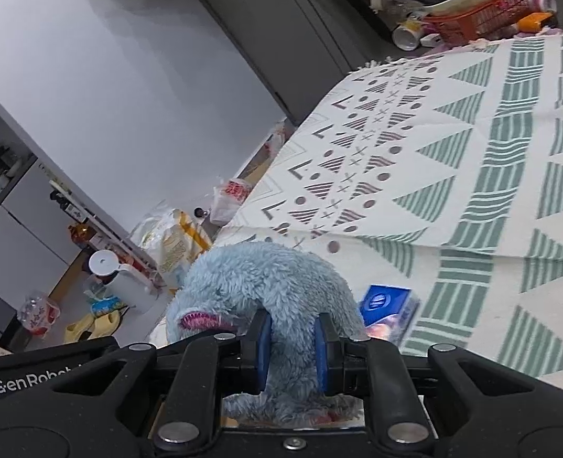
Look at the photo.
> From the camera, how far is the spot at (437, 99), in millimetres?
513 millimetres
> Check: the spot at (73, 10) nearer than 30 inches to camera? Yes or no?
No
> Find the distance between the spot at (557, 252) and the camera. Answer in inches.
10.4 inches
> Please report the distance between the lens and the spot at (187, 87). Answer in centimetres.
150.3 centimetres
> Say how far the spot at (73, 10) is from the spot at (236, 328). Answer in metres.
1.513 metres
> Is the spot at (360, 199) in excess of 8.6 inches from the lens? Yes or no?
Yes
